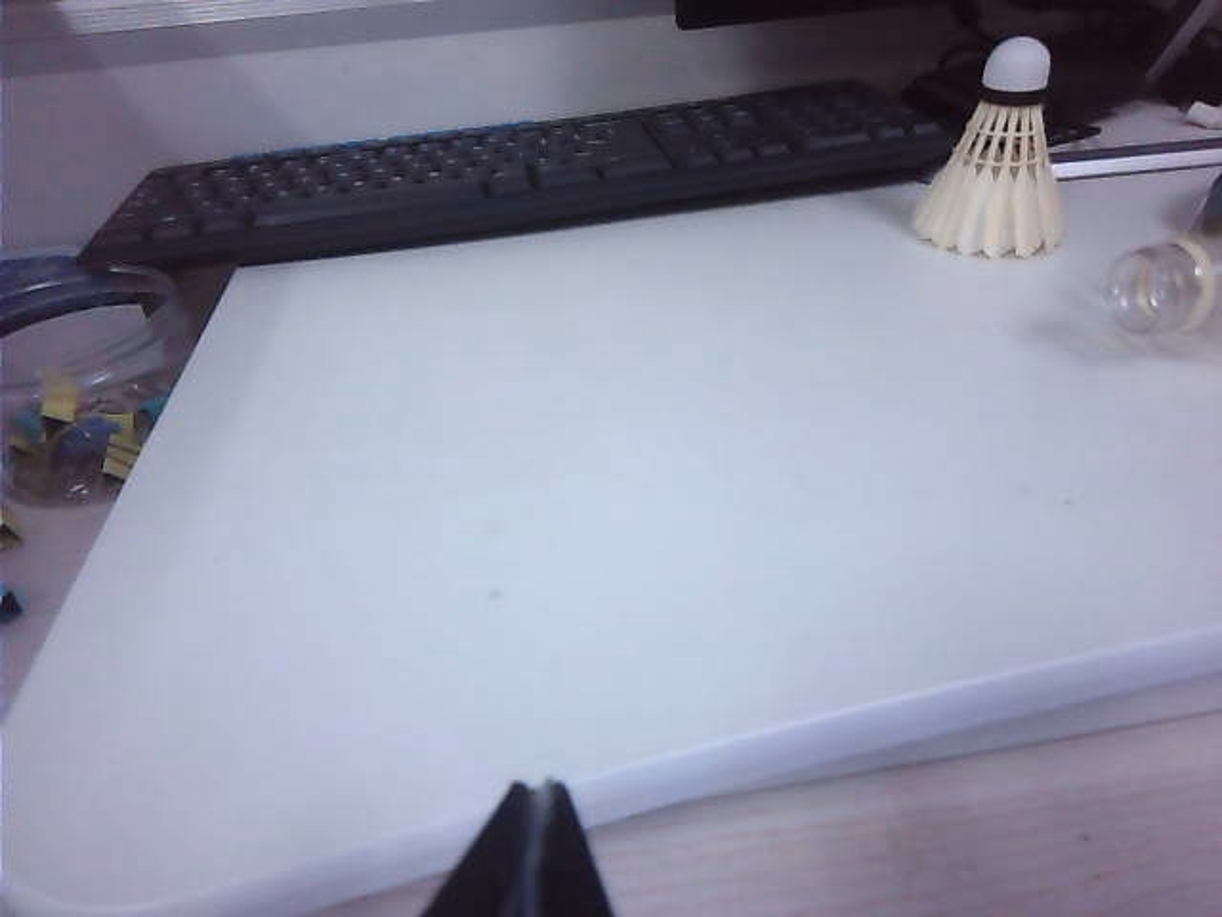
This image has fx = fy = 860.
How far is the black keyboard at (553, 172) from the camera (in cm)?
43.4
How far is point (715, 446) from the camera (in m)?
0.287
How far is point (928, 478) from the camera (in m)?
0.267
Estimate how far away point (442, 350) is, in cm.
35.0
